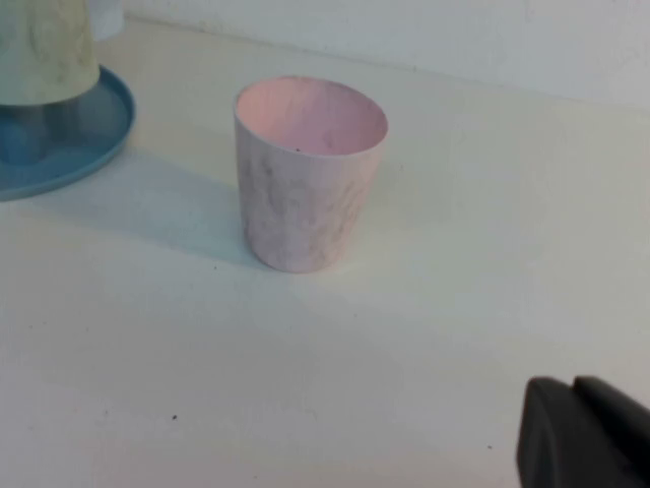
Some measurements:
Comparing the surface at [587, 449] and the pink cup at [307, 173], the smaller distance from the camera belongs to the surface at [587, 449].
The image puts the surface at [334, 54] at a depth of 0.597m.
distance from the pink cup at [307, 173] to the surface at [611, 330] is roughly 0.213m
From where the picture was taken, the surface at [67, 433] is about 0.258m away.
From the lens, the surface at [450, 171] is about 0.468m away.
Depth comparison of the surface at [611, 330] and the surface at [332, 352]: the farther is the surface at [611, 330].
